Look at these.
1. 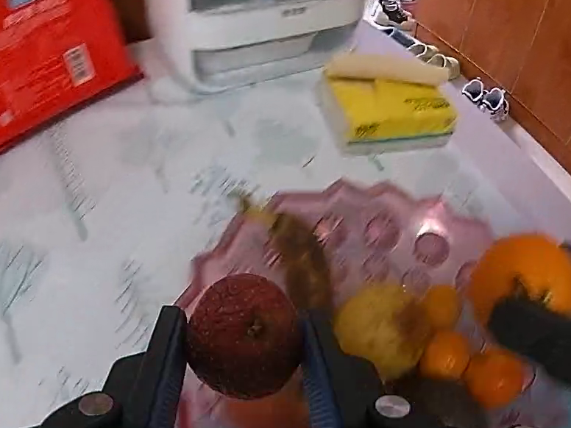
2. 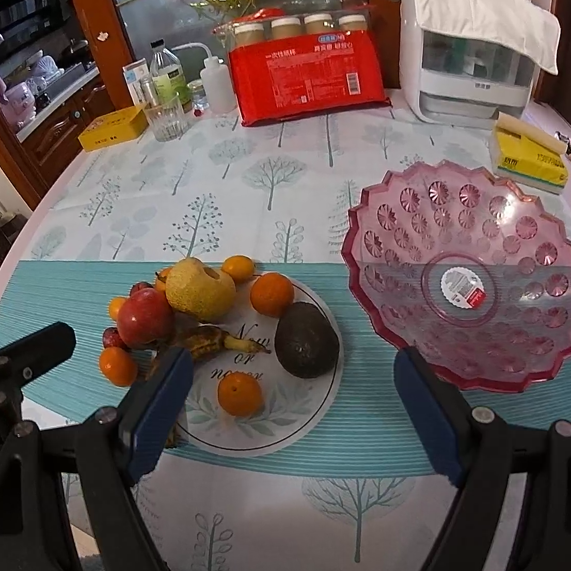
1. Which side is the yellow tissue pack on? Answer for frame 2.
left
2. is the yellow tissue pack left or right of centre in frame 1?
right
